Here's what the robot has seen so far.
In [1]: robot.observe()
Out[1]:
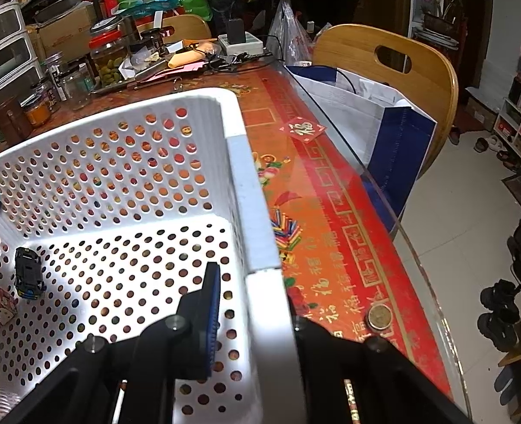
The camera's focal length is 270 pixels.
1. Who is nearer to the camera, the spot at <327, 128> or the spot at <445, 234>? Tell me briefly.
That's the spot at <327, 128>.
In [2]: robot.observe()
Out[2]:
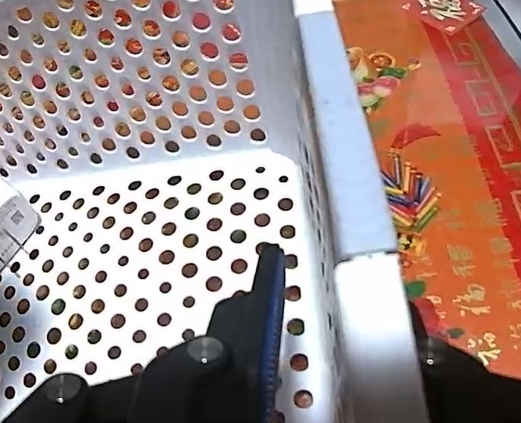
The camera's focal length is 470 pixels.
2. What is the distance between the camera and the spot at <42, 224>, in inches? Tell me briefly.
The depth is 10.1 inches.
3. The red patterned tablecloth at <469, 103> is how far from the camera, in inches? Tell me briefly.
The camera is 11.2 inches from the red patterned tablecloth at <469, 103>.
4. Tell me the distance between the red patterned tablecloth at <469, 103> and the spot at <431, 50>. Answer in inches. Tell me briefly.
approx 2.4 inches
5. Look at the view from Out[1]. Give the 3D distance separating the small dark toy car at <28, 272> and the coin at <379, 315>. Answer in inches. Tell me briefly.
That's roughly 13.4 inches.
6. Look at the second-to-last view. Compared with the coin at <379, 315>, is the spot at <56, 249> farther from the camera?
yes
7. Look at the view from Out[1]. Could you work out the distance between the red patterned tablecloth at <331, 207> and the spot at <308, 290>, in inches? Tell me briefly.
About 4.1 inches, straight-line.
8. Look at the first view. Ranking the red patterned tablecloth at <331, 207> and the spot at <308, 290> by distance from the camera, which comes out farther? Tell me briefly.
It's the red patterned tablecloth at <331, 207>.
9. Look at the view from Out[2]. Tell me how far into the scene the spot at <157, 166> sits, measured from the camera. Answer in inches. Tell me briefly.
Around 10.4 inches.
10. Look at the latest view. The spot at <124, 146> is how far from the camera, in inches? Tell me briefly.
It's 10.2 inches away.
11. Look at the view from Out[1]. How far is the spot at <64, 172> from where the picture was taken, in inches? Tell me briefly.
Depth: 8.0 inches.
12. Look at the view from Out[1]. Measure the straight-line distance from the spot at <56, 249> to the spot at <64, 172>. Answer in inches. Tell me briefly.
I'd say 3.9 inches.
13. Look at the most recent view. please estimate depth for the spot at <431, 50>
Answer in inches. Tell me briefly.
12.5 inches.
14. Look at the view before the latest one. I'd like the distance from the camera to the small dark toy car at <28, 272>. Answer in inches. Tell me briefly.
7.5 inches.
